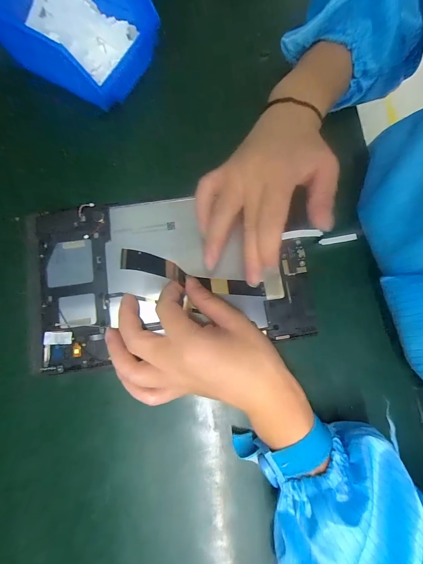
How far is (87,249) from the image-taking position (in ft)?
0.846

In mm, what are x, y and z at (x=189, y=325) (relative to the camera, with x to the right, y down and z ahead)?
(-17, 32, 203)

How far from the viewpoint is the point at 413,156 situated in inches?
8.36

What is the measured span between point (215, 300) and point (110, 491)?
76.8 cm

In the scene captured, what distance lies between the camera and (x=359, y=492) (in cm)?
17.4

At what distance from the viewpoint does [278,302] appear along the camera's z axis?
0.251 meters

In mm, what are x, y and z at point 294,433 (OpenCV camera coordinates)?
(60, 109, 200)

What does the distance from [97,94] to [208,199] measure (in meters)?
0.165

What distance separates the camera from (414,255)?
0.211 meters

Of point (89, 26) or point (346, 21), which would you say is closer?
point (346, 21)

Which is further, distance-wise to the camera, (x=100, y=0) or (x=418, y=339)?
(x=100, y=0)

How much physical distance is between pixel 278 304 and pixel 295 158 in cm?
12.2

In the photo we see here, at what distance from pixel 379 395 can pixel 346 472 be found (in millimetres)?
99

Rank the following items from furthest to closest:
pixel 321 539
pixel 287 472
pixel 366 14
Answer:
pixel 366 14, pixel 287 472, pixel 321 539

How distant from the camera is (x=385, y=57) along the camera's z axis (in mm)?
245

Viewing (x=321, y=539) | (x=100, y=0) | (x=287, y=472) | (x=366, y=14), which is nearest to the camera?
(x=321, y=539)

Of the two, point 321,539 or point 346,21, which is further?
point 346,21

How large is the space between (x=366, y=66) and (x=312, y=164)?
0.126 metres

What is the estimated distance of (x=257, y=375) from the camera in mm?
198

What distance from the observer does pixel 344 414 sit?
0.258 meters

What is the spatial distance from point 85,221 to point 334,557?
30.5 centimetres

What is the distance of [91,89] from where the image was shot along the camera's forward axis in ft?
0.868

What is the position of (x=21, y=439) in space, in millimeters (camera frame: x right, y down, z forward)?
(-489, 404, 711)
